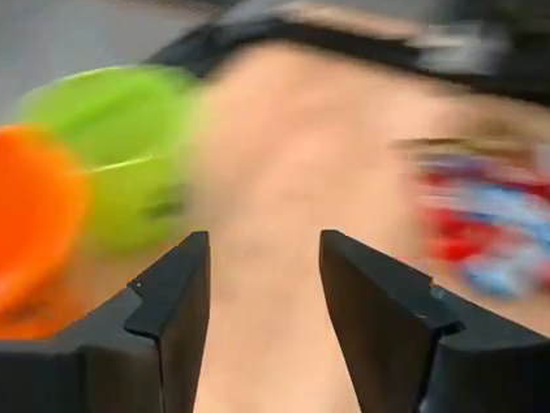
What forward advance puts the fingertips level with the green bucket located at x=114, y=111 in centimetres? 32.3 cm from the fingertips.
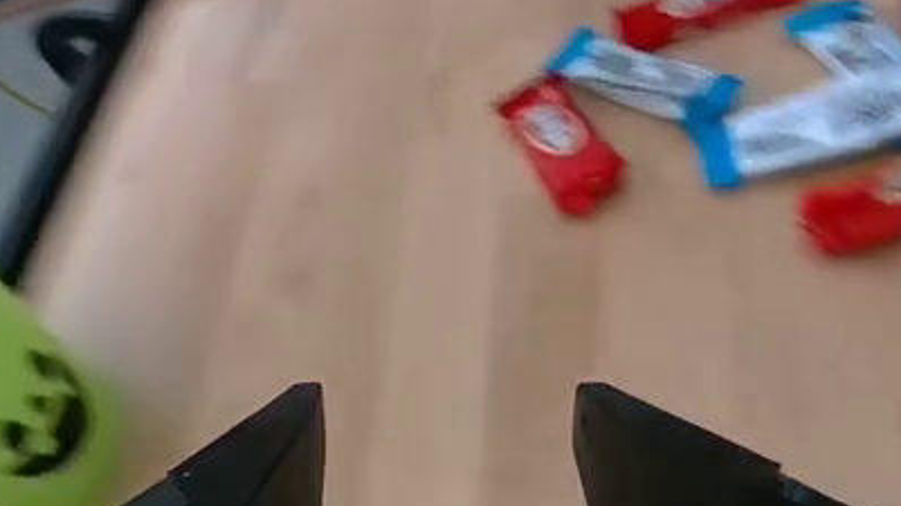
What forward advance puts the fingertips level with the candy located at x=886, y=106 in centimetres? 19.2 cm from the fingertips.
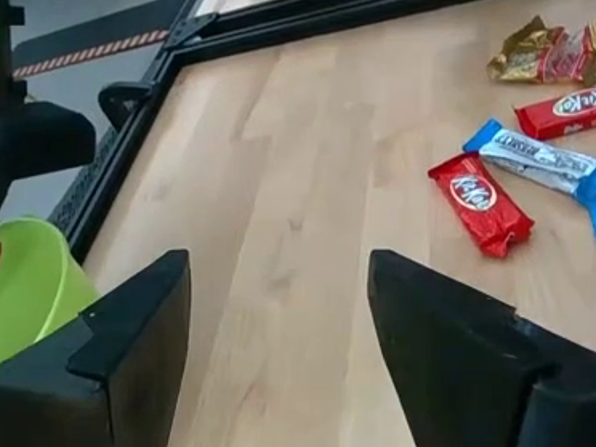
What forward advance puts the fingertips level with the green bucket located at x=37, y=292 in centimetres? 22.8 cm from the fingertips.
